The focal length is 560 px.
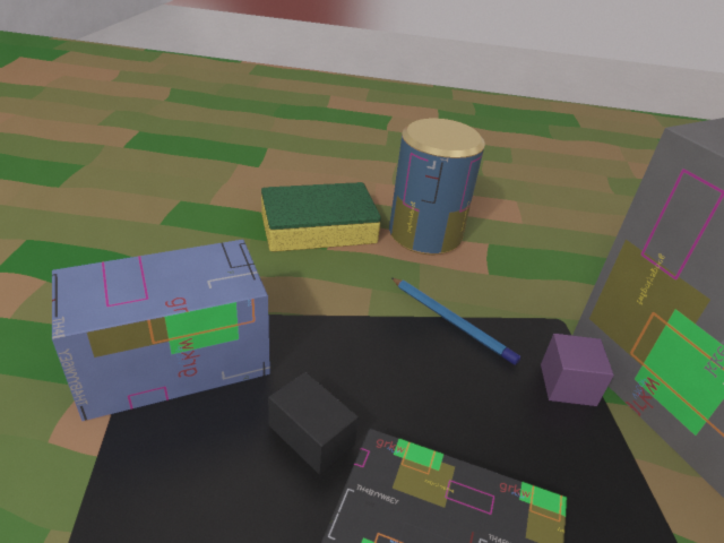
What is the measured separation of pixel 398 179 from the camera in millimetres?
515

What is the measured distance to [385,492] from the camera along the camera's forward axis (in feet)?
1.010

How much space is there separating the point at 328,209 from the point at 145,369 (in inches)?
9.32

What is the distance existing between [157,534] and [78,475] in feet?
0.214

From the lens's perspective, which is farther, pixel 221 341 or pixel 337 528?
pixel 221 341

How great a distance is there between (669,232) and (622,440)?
14.6 centimetres

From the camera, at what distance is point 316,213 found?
523 millimetres

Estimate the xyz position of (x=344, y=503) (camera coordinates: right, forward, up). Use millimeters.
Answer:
(-9, 301, -125)

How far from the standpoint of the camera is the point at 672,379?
1.220 ft

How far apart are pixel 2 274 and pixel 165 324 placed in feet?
0.728

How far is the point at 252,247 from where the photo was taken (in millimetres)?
525

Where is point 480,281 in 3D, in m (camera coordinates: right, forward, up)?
(0.109, 0.514, -0.009)

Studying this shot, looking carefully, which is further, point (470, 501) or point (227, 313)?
point (227, 313)

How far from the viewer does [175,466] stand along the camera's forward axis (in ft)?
1.124

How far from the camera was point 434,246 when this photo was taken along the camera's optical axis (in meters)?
0.528

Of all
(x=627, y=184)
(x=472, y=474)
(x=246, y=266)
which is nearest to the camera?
(x=472, y=474)

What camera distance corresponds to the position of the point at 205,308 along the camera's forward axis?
0.345m
